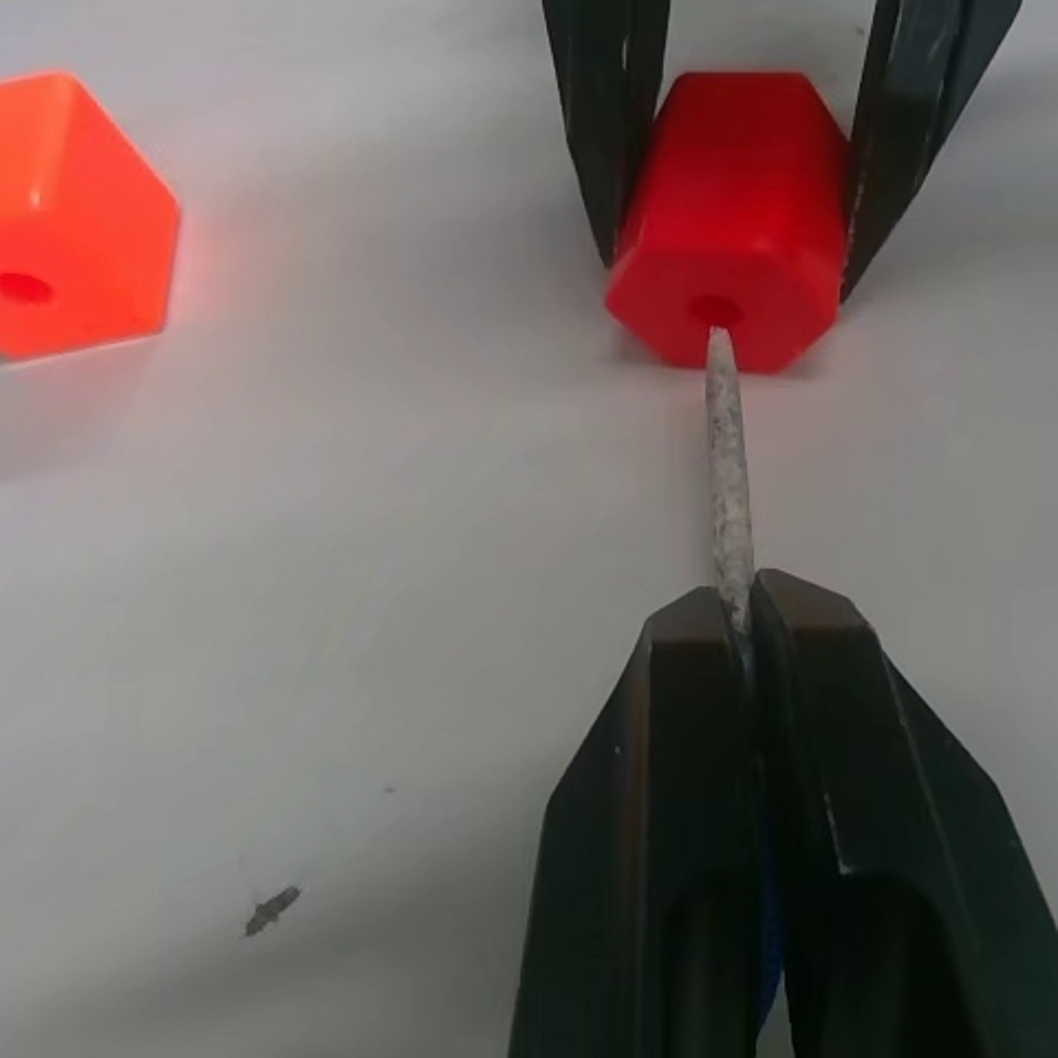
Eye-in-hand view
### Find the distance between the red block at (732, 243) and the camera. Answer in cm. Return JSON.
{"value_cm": 10.2}

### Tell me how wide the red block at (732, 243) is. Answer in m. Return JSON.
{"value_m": 0.027}

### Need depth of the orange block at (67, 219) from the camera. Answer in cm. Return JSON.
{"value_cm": 12.4}

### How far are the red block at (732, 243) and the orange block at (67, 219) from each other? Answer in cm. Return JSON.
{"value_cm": 9.7}

